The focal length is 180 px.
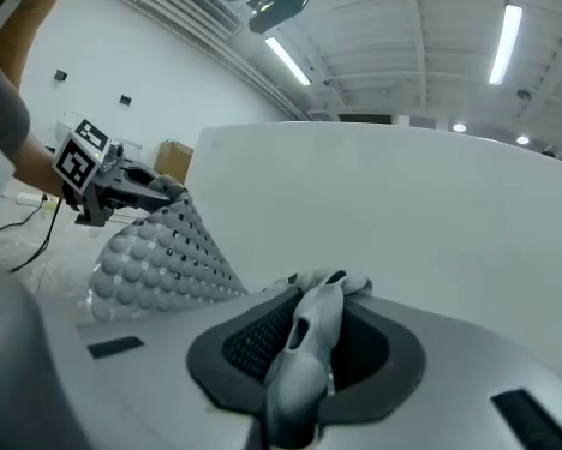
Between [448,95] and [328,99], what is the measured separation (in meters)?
2.282

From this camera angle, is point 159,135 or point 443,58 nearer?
point 443,58

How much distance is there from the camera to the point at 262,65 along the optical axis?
265.3cm

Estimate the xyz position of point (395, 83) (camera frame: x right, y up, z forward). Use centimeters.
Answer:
(178.9, 229.7, 203.3)

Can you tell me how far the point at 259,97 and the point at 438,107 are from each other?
344.0 cm

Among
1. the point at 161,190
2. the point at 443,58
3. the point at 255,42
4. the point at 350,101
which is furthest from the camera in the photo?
the point at 350,101

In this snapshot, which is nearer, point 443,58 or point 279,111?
point 443,58

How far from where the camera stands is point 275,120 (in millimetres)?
3668

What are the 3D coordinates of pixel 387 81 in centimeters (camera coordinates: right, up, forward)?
(164.9, 233.6, 206.6)

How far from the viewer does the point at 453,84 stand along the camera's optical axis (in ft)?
4.652

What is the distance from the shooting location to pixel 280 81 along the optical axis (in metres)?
2.986

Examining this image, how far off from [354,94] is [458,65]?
1920mm

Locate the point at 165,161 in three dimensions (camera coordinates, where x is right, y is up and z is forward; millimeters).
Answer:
(-1513, 770, 2115)

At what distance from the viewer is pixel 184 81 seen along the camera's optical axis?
7.471 feet

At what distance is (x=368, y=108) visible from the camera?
9.308ft

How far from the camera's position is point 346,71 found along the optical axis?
2241 millimetres

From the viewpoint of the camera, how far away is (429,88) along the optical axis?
1750 millimetres

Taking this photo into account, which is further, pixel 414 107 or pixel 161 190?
pixel 414 107

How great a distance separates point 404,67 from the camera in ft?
5.438

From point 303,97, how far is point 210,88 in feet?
6.279

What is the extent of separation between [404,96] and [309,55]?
1793 millimetres

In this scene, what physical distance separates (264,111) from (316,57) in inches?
63.42

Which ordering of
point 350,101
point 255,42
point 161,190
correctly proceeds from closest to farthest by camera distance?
point 161,190
point 255,42
point 350,101
